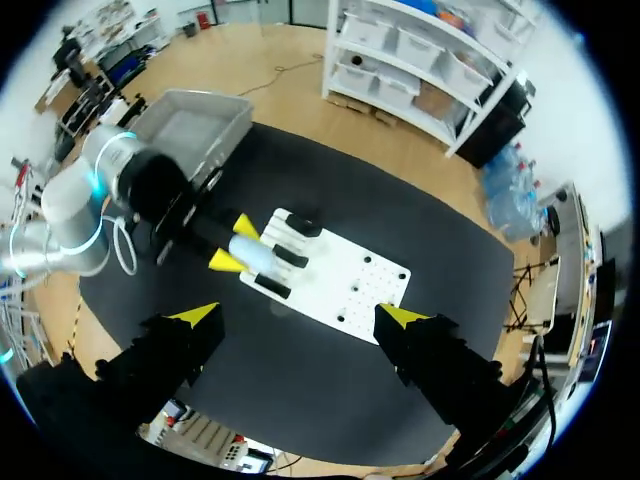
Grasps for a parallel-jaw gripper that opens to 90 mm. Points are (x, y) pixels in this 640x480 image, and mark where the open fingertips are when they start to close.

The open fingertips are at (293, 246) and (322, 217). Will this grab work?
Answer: Yes

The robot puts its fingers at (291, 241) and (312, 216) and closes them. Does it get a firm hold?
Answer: Yes

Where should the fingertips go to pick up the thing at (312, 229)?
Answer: [[297, 239], [308, 218]]

